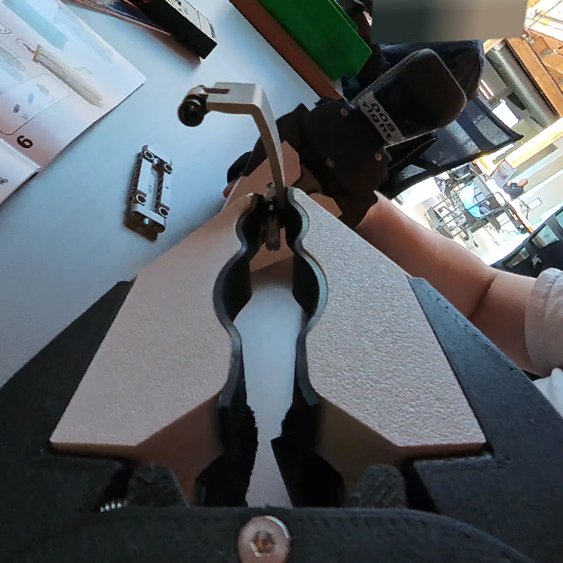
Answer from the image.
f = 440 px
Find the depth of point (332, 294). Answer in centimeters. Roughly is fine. 9 centimeters.
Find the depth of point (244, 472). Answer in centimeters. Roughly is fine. 22 centimeters.
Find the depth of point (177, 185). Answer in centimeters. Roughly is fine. 31 centimeters.
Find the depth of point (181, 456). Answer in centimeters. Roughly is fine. 7 centimeters.
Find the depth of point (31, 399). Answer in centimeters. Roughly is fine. 7 centimeters.
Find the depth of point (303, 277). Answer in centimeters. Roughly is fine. 11 centimeters.
